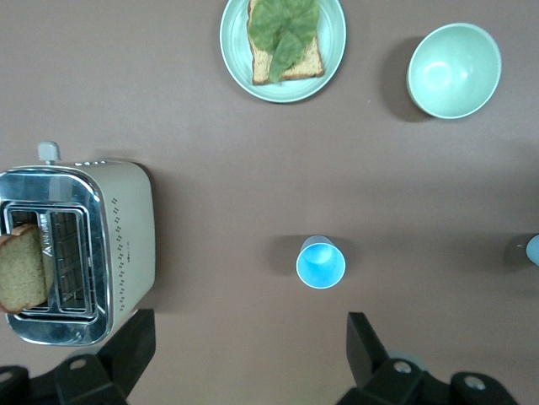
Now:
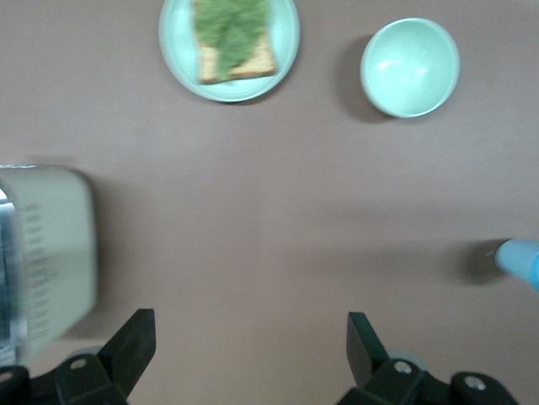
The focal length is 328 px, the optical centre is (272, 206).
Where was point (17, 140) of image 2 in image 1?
[85, 136]
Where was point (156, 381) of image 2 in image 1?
[206, 353]
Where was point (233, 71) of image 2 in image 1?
[285, 73]
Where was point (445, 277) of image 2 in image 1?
[475, 268]
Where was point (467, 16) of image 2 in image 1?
[514, 17]
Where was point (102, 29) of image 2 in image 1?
[162, 33]
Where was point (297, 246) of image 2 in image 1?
[338, 236]
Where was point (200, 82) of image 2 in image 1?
[253, 83]
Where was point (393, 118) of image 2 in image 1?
[434, 118]
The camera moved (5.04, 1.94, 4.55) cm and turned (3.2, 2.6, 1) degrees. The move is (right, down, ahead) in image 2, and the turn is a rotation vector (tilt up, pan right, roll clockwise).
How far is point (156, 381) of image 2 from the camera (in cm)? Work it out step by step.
Same point in image 1: (206, 353)
Lens distortion: small
Without the rotation = (206, 353) rotated by (-3.2, -2.6, -1) degrees = (191, 379)
Parallax in x = 191 - 156 = 35 px
Pixels from centre = 191 - 272 = -81 px
Depth = (focal length * move right - pixels from centre * move ahead) / parallax = (328 * 5.04 - (-81) * 4.55) / 35 = (1653.12 - (-368.55)) / 35 = 2021.67 / 35 = 57.8 cm
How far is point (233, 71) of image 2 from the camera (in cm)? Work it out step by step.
Same point in image 1: (285, 73)
Lens distortion: small
Without the rotation = (285, 73) rotated by (-3.2, -2.6, -1) degrees = (268, 94)
Parallax in x = 268 - 233 = 35 px
Pixels from centre = 268 - 272 = -4 px
Depth = (focal length * move right - pixels from centre * move ahead) / parallax = (328 * 5.04 - (-4) * 4.55) / 35 = (1653.12 - (-18.2)) / 35 = 1671.32 / 35 = 47.8 cm
